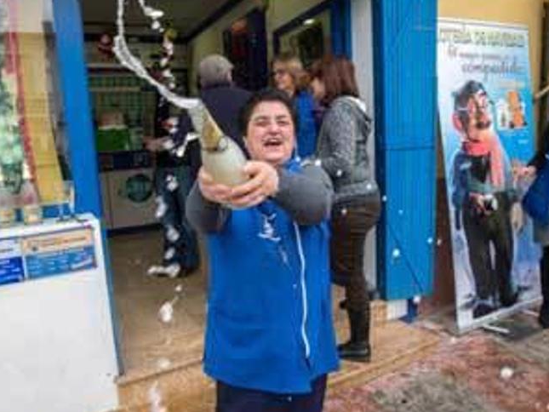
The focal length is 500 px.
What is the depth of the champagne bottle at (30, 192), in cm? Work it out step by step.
Edges: (24, 160), (33, 223)
Actual span ≈ 28.2 cm
Span in the image = √((33 − 24)² + (223 − 160)²) = 64 px
Depth = focal length × actual span ÷ span in the image = 500 × 28.2 ÷ 64 = 220.3 cm
